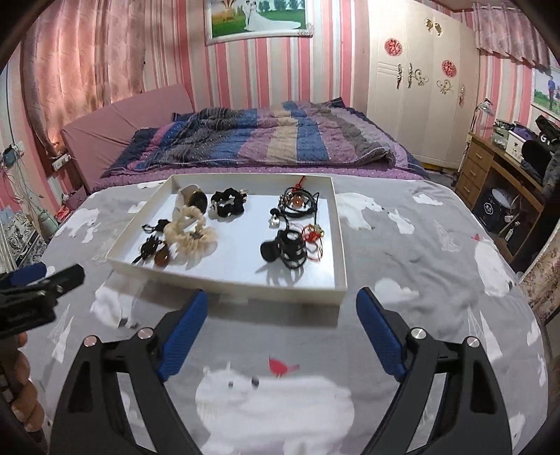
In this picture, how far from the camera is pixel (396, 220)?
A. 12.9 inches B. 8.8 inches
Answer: A
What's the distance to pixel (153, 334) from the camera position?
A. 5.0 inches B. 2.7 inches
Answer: B
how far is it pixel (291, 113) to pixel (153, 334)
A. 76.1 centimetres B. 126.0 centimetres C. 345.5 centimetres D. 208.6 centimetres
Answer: D
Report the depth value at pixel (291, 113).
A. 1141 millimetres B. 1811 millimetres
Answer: B
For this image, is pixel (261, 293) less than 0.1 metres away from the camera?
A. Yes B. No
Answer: B
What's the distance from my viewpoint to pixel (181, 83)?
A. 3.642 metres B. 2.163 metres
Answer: B
